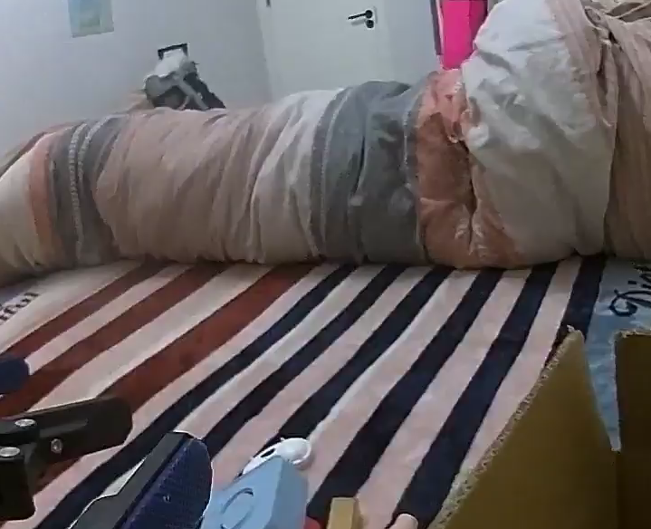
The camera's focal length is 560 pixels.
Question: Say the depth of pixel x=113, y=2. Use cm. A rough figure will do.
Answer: The camera is 266cm from pixel x=113, y=2.

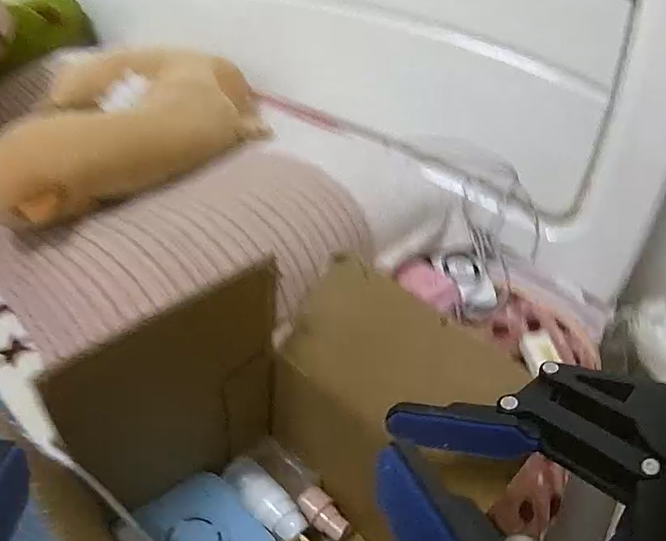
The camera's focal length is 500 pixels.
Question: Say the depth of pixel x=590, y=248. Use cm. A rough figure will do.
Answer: The camera is 52cm from pixel x=590, y=248.

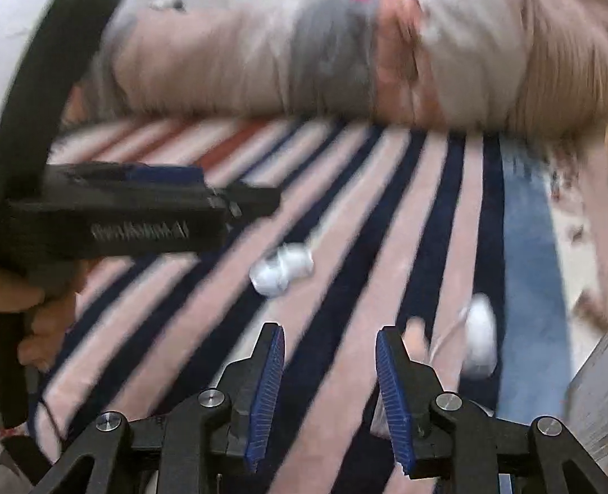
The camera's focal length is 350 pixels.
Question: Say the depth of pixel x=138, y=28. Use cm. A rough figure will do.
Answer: The camera is 60cm from pixel x=138, y=28.

